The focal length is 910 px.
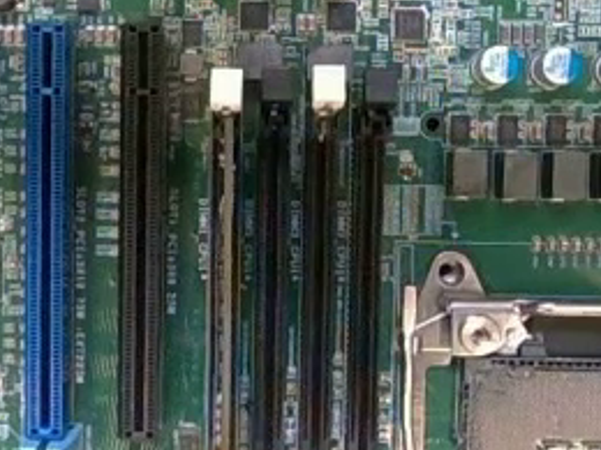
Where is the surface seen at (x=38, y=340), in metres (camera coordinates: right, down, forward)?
(-0.057, 0.025, 0.193)

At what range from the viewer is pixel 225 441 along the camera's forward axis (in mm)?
203

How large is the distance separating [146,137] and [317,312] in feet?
0.18

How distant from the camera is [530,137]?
207 millimetres

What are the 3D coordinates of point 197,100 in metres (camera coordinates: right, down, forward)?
(-0.023, -0.028, 0.201)

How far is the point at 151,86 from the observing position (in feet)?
0.64

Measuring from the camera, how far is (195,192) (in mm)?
202

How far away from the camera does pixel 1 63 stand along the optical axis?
19.6 centimetres

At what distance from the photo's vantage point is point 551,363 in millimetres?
209

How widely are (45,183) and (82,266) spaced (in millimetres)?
21

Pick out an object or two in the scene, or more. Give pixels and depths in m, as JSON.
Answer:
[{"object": "empty processor socket", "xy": [579, 441], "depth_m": 0.211}]

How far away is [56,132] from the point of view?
191mm

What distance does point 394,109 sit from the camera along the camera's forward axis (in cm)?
19.2

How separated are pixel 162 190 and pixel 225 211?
0.01 m

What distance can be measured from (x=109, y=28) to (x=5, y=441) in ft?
0.32
